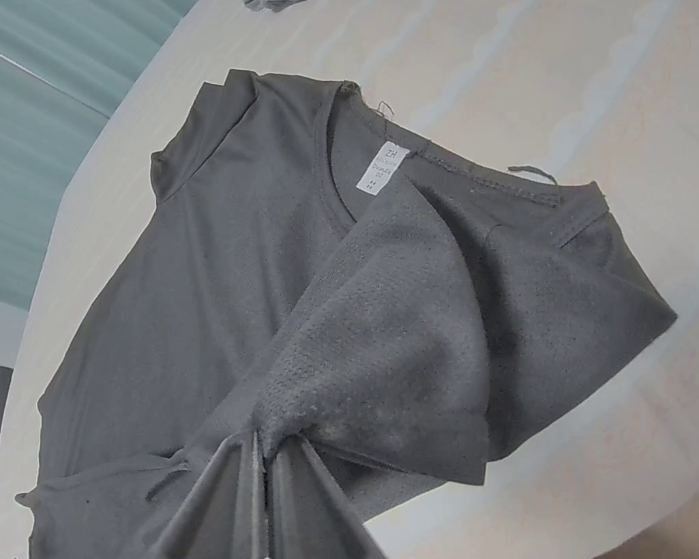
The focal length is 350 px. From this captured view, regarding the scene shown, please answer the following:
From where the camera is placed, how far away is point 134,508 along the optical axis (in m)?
0.196

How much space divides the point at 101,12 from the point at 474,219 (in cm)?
172.5

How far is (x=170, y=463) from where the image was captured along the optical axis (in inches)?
7.91

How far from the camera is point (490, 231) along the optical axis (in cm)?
13.6

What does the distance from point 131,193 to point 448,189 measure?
1.633 ft

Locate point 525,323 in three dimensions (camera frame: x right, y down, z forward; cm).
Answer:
(6.2, 1.6, 12.4)

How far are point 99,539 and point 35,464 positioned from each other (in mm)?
328

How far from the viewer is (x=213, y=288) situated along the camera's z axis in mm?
244

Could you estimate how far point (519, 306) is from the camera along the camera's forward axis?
0.411 ft

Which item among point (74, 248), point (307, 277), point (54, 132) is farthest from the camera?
point (54, 132)

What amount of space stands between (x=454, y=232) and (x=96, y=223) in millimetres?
671

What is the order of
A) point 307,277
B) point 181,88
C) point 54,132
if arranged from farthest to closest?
point 54,132 > point 181,88 > point 307,277

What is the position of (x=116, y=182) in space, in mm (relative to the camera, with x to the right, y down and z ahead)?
(-442, -188, 566)

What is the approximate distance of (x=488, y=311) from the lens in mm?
131

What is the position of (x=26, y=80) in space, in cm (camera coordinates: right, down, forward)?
(-140.1, -90.8, 100.0)

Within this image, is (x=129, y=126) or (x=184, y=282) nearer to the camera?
(x=184, y=282)

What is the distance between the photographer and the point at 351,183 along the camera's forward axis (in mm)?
207

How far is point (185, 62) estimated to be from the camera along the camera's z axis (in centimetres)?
60.4

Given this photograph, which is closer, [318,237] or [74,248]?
[318,237]

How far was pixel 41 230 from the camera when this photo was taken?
1570 millimetres

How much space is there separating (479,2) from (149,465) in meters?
0.396

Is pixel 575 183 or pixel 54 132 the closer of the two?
pixel 575 183

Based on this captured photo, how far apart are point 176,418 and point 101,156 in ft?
3.241
